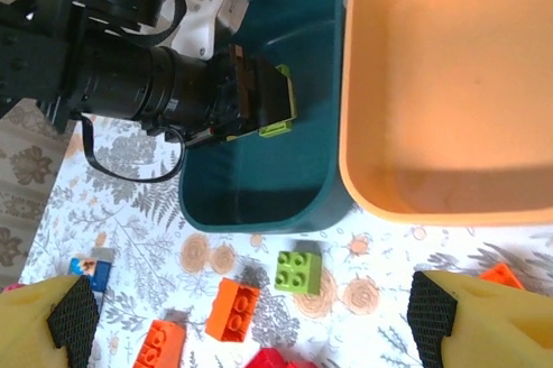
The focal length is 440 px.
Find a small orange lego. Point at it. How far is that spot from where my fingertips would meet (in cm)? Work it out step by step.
Where the fingertips would meet: at (253, 293), depth ≈ 9.3 cm
Small orange lego: at (236, 301), depth ≈ 37.2 cm
Forward = object depth - fingertip depth = 37.2 - 9.3 = 27.9 cm
Right of the fingertips ≈ -1.1 cm
Down from the fingertips ≈ 11.3 cm
Straight-line distance = √(forward² + right² + down²) = √(27.9² + (-1.1)² + 11.3²) = 30.1 cm
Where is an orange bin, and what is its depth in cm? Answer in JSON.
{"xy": [472, 92], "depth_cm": 33.6}
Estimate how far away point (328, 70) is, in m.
0.435
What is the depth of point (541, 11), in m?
0.327
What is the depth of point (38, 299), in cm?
7.7
